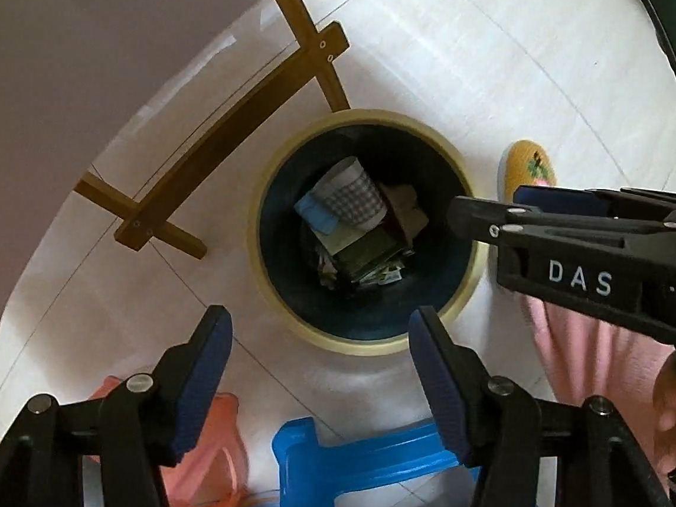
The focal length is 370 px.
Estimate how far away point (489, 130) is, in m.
0.575
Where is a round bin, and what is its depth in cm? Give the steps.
Pixel: (397, 148)
Edges: (264, 294), (465, 170)
Span in the image = sqrt((465 - 264)^2 + (294 - 170)^2) = 236 px
True span ≈ 22.9 cm
Distance from the camera = focal length * true span / span in the image = 370 * 22.9 / 236 = 35.9 cm
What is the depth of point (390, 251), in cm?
46.8
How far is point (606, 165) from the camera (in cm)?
56.5
